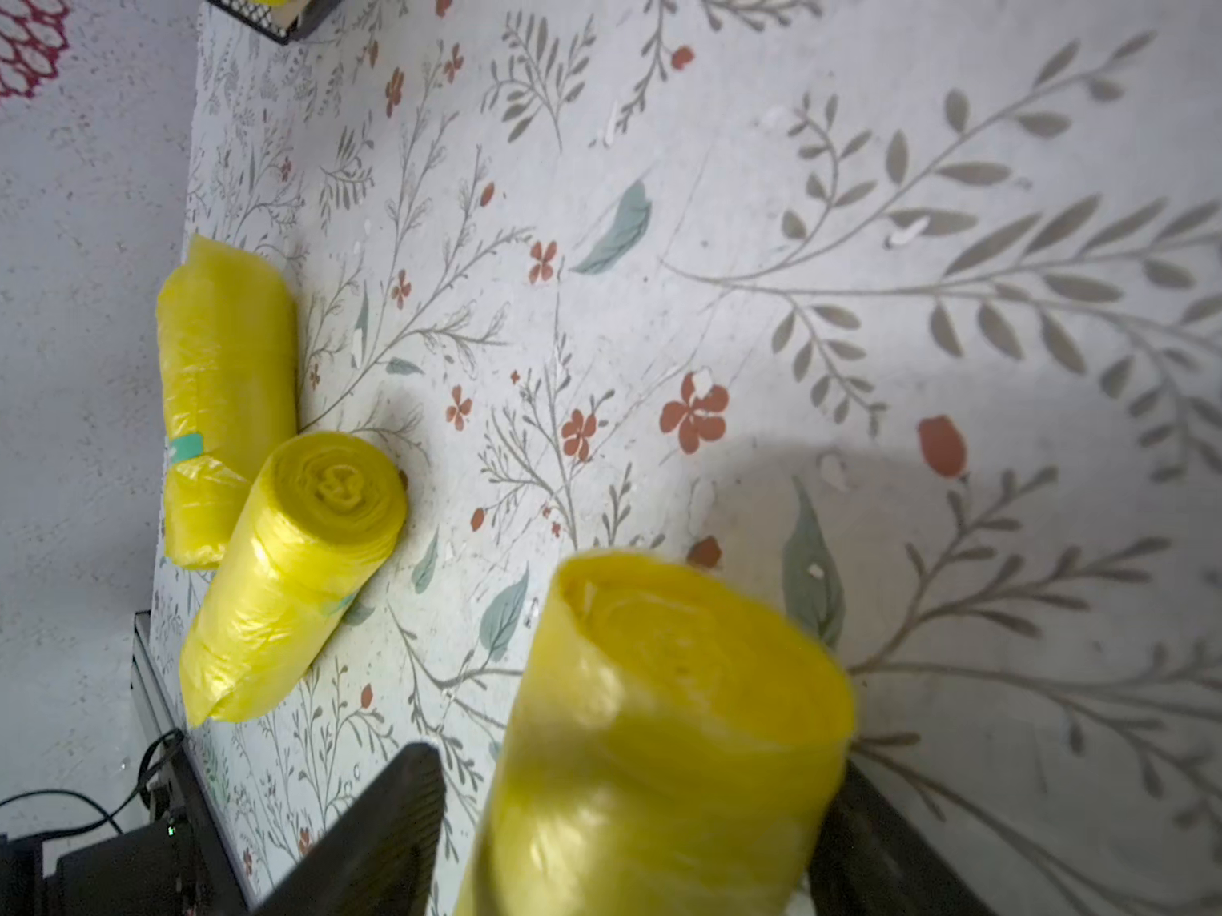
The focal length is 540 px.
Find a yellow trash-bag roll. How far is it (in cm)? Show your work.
Location: (690, 882)
Opposite edges: (503, 745), (815, 838)
Span in the image = √((815 - 503)² + (838 - 745)²) = 326 px
Real span ≈ 5.1 cm
Depth = focal length × real span / span in the image = 540 × 5.1 / 326 = 8.4 cm
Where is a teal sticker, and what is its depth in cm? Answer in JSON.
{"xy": [188, 445], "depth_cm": 23.3}
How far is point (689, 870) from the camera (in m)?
0.08
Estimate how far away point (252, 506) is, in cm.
17.2
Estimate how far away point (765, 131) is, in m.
0.11
